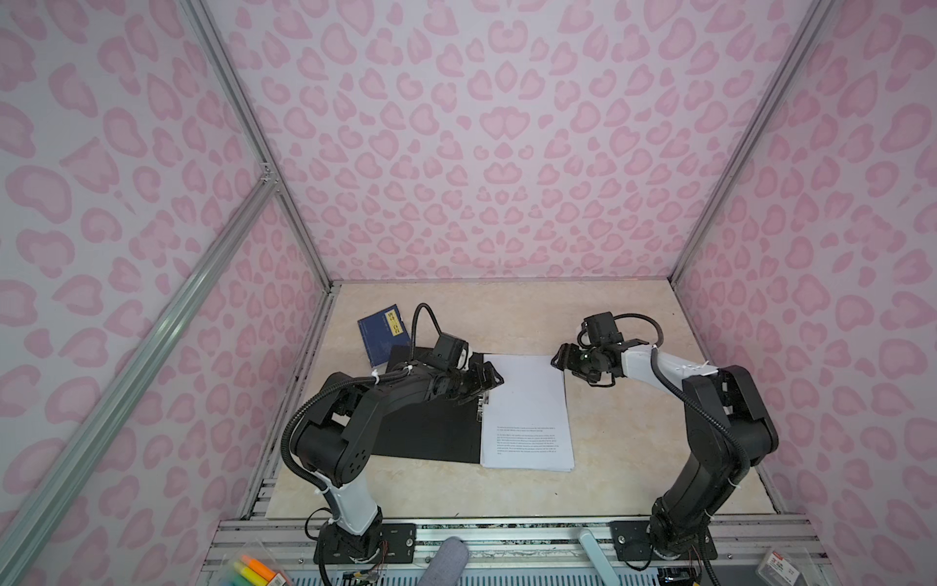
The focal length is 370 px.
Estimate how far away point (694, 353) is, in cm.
105.4
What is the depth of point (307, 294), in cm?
117.2
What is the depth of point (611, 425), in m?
0.913
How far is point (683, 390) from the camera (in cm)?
52.1
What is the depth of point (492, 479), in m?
0.833
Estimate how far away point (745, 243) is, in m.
0.951
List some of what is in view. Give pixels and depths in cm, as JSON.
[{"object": "red folder black inside", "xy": [455, 433], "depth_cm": 89.2}]
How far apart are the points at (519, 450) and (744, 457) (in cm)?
49.2
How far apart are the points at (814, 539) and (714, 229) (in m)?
0.775
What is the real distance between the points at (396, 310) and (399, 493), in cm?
52.4
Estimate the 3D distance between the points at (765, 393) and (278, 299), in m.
1.287
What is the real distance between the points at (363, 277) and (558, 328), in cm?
67.8
